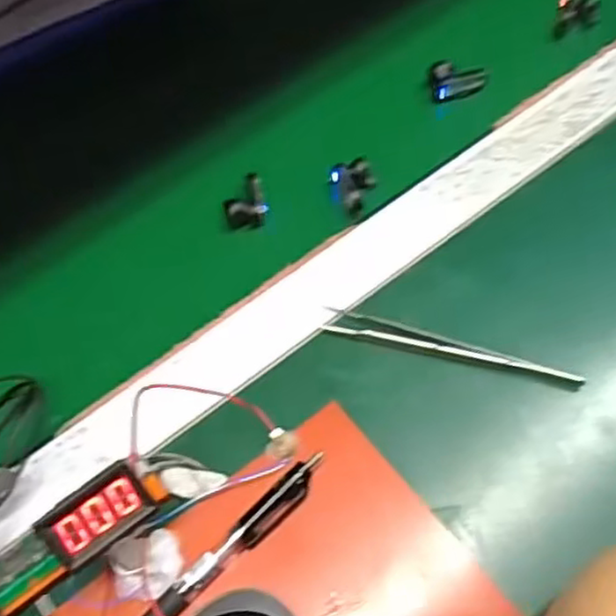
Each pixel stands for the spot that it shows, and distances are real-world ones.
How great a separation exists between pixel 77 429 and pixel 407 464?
7.42 inches

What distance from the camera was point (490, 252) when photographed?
0.437m

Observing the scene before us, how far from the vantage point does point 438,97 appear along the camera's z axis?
1.591 feet

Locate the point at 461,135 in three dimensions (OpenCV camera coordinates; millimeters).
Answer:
(99, -107, 476)

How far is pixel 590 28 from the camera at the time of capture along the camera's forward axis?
50.9 centimetres

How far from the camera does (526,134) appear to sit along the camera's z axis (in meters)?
0.469

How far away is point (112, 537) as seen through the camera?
0.306 m

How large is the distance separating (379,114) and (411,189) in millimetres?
60

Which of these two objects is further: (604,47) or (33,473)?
(604,47)

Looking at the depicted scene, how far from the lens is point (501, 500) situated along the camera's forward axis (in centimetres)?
38.6

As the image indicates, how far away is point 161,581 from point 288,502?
0.072m

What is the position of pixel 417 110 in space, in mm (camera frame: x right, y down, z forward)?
(72, -123, 485)

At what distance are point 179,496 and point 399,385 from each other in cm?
14.0

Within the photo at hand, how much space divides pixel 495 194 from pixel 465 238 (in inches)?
1.32

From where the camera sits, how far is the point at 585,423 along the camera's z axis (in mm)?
374

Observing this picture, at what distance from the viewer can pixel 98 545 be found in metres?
0.303

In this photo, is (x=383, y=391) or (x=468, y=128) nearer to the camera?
(x=383, y=391)

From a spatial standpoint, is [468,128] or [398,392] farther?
[468,128]

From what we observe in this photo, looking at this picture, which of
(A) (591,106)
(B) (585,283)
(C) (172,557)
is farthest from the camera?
(A) (591,106)

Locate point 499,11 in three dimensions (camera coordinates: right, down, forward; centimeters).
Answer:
(13.3, -19.8, 52.6)

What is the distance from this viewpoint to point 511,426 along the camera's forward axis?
39.2 centimetres

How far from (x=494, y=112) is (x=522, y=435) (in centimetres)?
21.6

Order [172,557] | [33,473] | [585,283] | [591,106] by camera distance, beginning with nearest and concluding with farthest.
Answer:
[172,557] → [33,473] → [585,283] → [591,106]
